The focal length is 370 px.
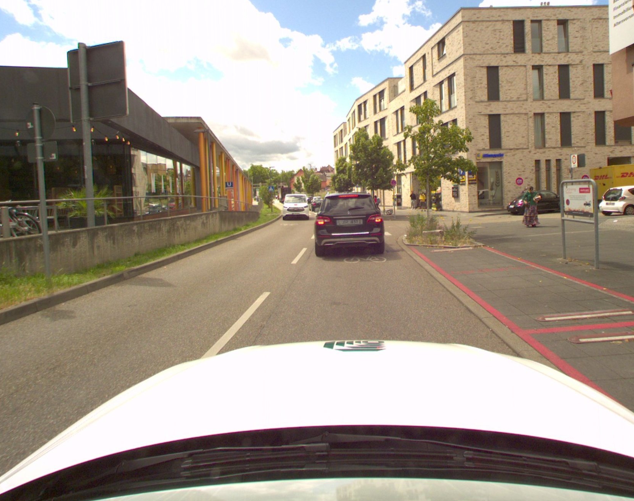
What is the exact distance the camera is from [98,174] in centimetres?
2137

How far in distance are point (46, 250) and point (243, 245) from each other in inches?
236

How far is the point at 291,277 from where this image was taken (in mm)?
7561

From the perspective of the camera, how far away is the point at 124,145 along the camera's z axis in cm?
1451

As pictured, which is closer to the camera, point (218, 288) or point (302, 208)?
point (218, 288)

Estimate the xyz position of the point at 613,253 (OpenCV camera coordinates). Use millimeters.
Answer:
(6265, 72, 7373)

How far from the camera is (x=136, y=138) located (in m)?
13.8

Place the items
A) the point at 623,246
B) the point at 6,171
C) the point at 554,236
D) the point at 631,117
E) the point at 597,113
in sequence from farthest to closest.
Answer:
1. the point at 597,113
2. the point at 6,171
3. the point at 631,117
4. the point at 554,236
5. the point at 623,246

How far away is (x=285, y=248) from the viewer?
1188 cm

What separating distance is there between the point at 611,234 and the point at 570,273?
511 centimetres

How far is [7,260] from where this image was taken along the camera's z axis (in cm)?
693

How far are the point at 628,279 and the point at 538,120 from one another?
80.0 ft

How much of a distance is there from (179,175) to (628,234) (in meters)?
24.6

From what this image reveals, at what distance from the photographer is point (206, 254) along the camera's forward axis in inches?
437

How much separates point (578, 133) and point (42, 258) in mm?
30522

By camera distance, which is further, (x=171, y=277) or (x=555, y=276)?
(x=171, y=277)

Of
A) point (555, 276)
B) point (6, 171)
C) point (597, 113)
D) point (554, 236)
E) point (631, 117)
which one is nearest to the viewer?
point (555, 276)

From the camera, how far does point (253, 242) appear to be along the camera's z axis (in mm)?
13873

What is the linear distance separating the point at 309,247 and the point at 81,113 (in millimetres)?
7069

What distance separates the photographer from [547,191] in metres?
22.2

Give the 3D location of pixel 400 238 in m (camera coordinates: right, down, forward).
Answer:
(2.98, -0.43, 12.91)

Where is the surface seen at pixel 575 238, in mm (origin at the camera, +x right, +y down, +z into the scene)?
(7114, -317, 9653)

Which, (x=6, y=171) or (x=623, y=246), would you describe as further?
(x=6, y=171)
